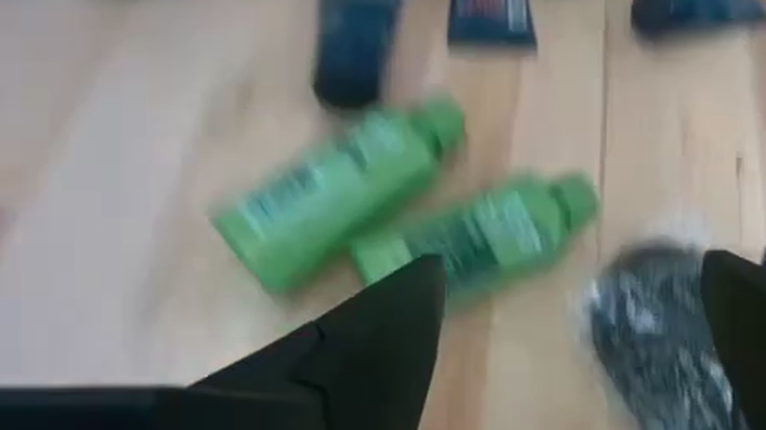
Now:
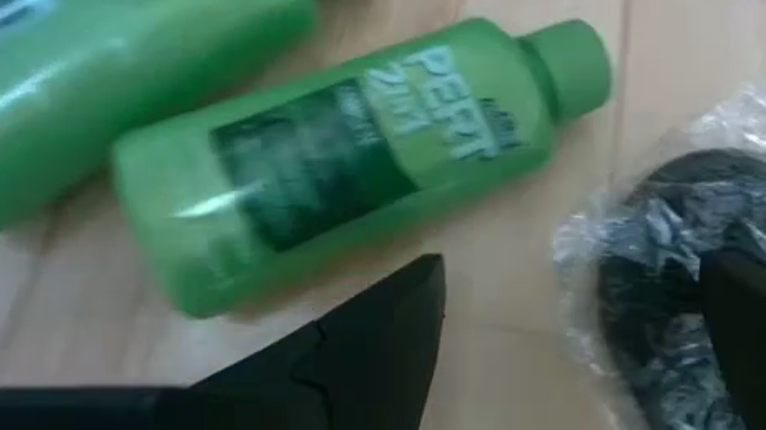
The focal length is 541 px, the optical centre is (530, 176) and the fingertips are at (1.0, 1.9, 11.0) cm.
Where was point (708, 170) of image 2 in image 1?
[651, 256]
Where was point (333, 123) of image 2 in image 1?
[461, 234]
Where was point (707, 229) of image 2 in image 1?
[651, 292]
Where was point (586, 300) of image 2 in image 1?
[587, 333]
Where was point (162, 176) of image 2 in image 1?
[381, 260]
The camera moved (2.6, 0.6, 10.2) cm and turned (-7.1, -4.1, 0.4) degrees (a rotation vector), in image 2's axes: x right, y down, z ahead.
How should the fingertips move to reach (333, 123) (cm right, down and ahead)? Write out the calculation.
Same point in image 1: (461, 234)
Lens distortion: small
Corrected for the turn = (461, 234) rotated by (7.1, 4.1, -0.4) degrees = (501, 167)
Parallax in x = 501 - 333 = 168 px
Pixels from centre = 501 - 530 = -29 px
Depth = (focal length × move right - pixels from centre × move ahead) / parallax = (541 × 2.6 - (-29) × 10.2) / 168 = (1406.6 - (-295.8)) / 168 = 1702.4 / 168 = 10.1 cm
Right of the camera = (x - centre x) × depth / focal length = (333 - 530) × 10.1 / 541 = -3.7 cm
Down from the camera = (y - centre y) × depth / focal length = (123 - 176) × 10.1 / 541 = -1.0 cm
Offset = (right, down, depth) - fingertips = (-3.7, -1.0, 10.1) - (1.0, 1.9, 11.0) = (-4.7, -2.9, -0.9) cm
Between the fingers? no
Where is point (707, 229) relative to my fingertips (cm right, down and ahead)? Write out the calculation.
Same point in image 1: (651, 292)
Lens distortion: small, but the parallax is too slight for a reliable depth
Depth by eye ≈ 12.9 cm
Right of the camera = (x - centre x) × depth / focal length = (707 - 530) × 12.9 / 541 = 4.2 cm
Down from the camera = (y - centre y) × depth / focal length = (229 - 176) × 12.9 / 541 = 1.3 cm
Offset = (right, down, depth) - fingertips = (4.2, 1.3, 12.9) - (1.0, 1.9, 11.0) = (3.2, -0.6, 1.9) cm
Between the fingers? no
